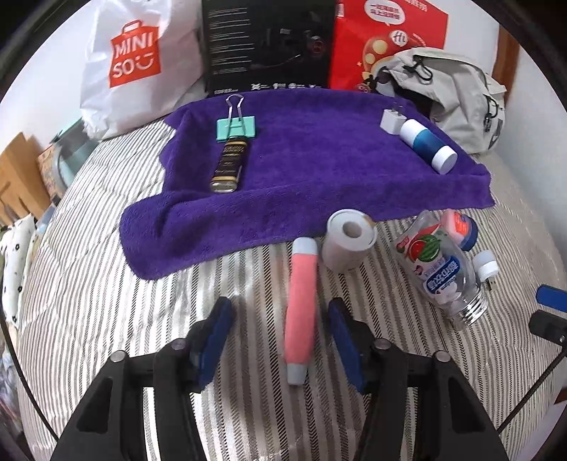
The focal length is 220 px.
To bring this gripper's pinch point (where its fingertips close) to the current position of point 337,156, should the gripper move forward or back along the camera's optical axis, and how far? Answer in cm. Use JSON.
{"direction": "forward", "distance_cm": 6.7}

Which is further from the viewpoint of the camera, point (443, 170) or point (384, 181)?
point (443, 170)

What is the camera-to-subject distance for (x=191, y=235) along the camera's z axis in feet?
0.41

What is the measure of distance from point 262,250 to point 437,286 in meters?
0.12

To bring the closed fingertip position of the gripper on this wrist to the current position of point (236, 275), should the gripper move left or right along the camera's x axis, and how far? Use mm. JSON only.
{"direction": "left", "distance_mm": 28}

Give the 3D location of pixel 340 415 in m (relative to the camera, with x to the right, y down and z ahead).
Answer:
(0.032, 0.091, 0.087)

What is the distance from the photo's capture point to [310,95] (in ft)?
0.80

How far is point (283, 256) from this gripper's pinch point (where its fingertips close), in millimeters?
31

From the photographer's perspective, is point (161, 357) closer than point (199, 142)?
Yes

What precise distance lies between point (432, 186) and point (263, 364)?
0.589 ft

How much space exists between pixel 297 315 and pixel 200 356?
0.187 ft

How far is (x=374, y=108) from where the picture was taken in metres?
0.26

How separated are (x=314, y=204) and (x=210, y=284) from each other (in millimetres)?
82

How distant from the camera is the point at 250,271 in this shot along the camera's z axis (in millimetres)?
136

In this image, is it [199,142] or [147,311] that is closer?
[147,311]

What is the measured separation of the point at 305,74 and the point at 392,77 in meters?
0.16

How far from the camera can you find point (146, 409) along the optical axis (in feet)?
0.27

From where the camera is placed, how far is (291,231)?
0.460 feet

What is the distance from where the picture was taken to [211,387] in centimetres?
9.7

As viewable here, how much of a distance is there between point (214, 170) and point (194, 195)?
0.232 feet

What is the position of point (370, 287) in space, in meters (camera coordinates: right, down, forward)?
(0.058, 0.027, 0.130)

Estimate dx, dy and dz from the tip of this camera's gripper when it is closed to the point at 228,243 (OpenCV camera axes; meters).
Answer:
(-0.033, -0.036, 0.007)

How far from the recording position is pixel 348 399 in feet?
0.30

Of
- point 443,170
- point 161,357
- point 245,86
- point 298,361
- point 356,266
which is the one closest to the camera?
point 161,357

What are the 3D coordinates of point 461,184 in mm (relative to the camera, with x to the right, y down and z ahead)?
(173, -59, 148)

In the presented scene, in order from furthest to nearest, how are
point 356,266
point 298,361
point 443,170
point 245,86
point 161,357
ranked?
point 245,86
point 443,170
point 356,266
point 298,361
point 161,357

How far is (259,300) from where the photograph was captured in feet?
0.41
